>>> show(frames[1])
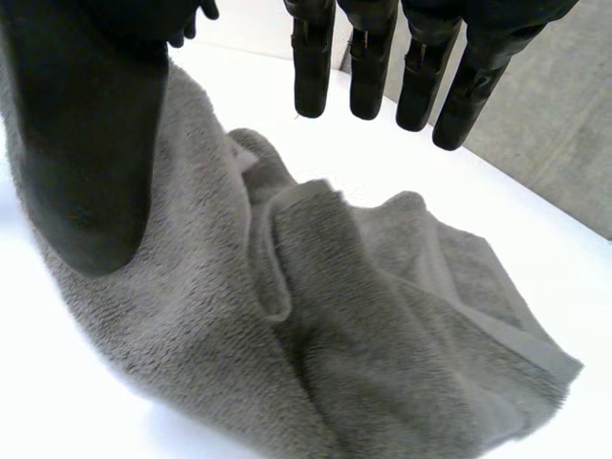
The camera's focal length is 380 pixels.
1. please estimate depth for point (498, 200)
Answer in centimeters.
Roughly 57.9 centimeters.
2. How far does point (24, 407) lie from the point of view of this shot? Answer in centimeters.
25.0 centimeters.
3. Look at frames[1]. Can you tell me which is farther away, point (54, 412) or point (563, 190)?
Point (563, 190) is farther.
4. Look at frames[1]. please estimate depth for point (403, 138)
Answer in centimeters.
68.3 centimeters, roughly.
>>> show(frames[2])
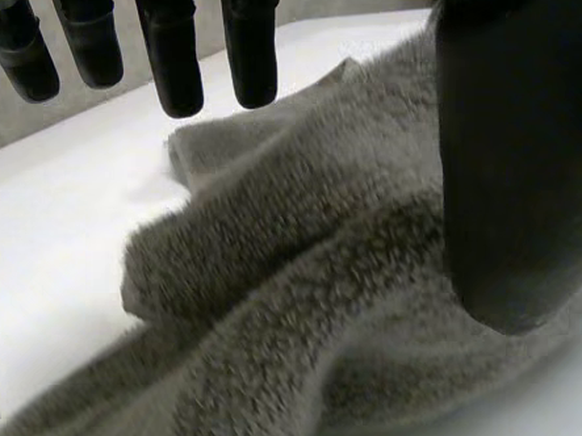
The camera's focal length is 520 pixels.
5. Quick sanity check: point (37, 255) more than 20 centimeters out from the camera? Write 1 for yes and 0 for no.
1
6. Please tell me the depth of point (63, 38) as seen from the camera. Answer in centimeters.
69.5 centimeters, roughly.
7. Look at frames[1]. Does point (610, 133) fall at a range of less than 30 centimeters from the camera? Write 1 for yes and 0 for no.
0
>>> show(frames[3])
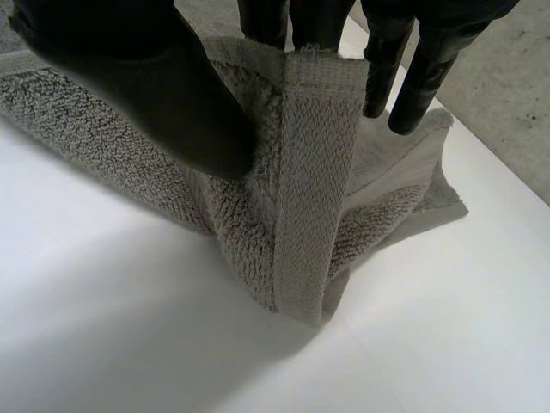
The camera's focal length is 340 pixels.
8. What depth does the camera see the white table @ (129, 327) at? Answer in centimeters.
Around 24.1 centimeters.
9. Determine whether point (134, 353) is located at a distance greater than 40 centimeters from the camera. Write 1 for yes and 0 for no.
0
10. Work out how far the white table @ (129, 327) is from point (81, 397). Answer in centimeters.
It comes to 4.9 centimeters.
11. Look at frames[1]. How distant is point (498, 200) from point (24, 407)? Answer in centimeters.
Looks like 61.2 centimeters.
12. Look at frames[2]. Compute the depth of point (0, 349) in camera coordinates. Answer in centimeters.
I'd say 33.6 centimeters.
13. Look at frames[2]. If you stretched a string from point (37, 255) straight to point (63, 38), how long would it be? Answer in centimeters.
39.7 centimeters
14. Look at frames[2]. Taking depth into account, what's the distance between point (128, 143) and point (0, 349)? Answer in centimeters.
About 33.5 centimeters.
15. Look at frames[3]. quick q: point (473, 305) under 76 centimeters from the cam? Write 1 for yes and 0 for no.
1
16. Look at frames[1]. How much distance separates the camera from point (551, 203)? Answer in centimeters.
Roughly 61.8 centimeters from the viewpoint.
